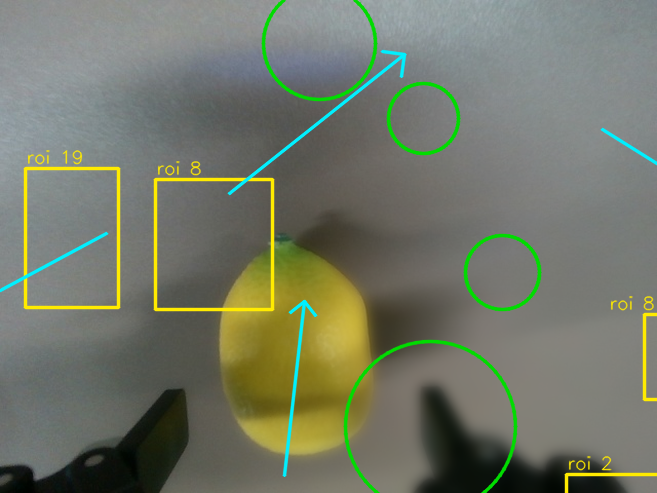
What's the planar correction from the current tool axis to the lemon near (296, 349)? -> Left: 0.1 cm, then up: 2.9 cm
